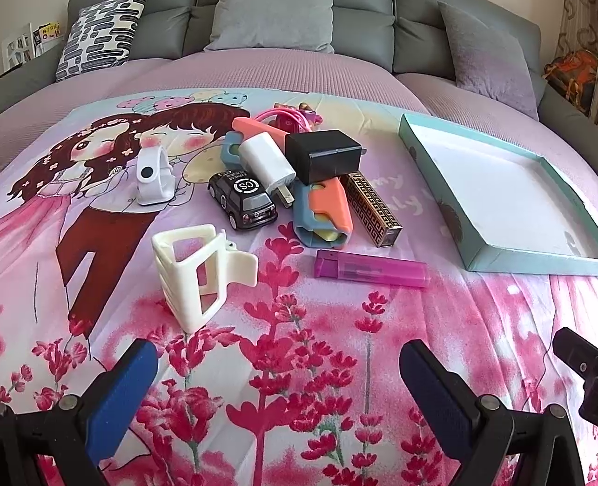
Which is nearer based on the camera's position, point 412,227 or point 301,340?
point 301,340

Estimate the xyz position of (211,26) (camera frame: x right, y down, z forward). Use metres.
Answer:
(-0.304, -0.816, 0.802)

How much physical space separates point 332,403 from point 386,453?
0.04m

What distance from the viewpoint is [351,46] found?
0.81 m

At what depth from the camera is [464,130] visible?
0.34 meters

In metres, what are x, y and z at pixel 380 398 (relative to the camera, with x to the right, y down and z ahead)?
(0.043, 0.078, 0.126)

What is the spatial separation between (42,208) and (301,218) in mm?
260

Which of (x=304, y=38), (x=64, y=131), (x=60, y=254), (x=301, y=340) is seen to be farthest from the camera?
(x=304, y=38)

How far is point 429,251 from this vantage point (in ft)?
0.68

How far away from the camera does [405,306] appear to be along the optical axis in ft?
0.56

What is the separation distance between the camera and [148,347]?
0.314ft

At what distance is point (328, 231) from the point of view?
0.634ft

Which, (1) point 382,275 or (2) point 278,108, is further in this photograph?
(2) point 278,108

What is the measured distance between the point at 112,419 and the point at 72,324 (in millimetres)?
114

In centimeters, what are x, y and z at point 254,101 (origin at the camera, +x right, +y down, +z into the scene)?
(-6.1, -20.8, 37.8)

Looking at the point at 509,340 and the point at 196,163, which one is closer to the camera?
the point at 509,340

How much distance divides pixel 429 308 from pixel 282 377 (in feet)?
0.34

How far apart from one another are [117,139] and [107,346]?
10.51 inches

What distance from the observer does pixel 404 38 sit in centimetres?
80.9

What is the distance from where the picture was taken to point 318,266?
18.0 centimetres

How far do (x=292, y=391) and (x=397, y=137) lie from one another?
329 mm

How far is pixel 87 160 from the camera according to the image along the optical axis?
0.26 metres

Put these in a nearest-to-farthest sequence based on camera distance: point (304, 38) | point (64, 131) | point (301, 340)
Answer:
point (301, 340) → point (64, 131) → point (304, 38)
